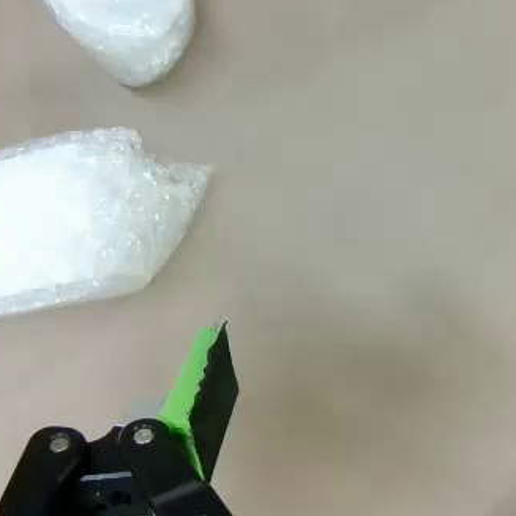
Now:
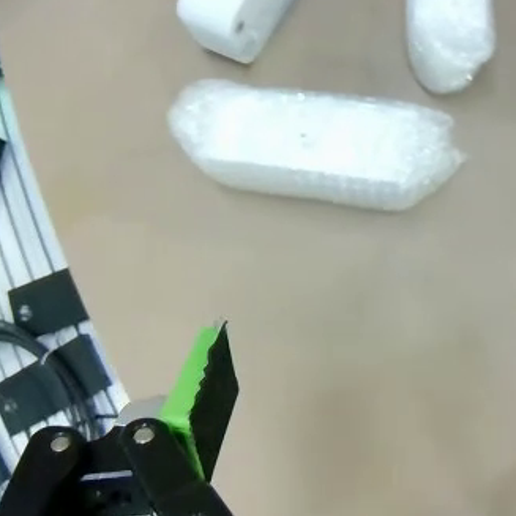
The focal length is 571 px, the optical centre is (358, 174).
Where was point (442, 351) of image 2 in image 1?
[290, 457]
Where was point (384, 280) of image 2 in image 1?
[167, 390]
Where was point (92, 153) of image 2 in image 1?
out of view
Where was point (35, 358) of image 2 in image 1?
out of view
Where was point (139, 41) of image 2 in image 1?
out of view
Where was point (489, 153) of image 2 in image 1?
[251, 148]
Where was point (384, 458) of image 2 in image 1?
out of view
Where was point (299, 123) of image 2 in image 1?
out of view
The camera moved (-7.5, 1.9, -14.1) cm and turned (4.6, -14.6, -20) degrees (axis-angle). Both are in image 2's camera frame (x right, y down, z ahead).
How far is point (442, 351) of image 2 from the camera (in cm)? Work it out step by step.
Same point in image 1: (290, 457)
Lens distortion: too large to triangulate
Depth by eye ≈ 37.3 cm
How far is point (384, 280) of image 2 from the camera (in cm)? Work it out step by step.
Same point in image 1: (167, 390)
Lens distortion: too large to triangulate
Depth by eye ≈ 38.8 cm
